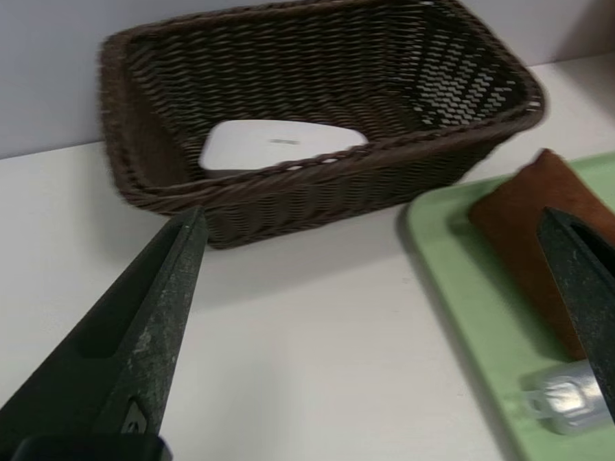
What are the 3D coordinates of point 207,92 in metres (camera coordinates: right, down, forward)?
(-0.088, -0.123, 0.400)

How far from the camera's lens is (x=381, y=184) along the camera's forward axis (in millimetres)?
322

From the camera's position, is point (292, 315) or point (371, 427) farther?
point (292, 315)

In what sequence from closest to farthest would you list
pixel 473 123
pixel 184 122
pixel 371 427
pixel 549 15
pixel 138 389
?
1. pixel 138 389
2. pixel 371 427
3. pixel 473 123
4. pixel 184 122
5. pixel 549 15

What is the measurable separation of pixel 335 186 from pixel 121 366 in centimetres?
24.0

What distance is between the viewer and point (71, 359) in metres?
0.07

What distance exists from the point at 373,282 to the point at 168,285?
24.6 centimetres

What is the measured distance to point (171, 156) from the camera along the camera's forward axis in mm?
366

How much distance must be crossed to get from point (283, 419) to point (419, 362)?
93mm

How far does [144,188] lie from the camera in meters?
0.26

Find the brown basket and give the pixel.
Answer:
[322, 118]

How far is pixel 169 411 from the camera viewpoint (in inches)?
10.78

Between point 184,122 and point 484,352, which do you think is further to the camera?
point 184,122

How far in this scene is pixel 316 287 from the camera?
0.32m

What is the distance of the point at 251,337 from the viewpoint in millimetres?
301

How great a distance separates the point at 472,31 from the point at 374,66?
10.4 centimetres

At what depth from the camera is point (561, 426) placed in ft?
0.82

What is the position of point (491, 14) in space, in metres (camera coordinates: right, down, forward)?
(0.186, -0.218, 0.436)

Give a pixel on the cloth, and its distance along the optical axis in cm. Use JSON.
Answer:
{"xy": [525, 223], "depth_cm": 28.7}
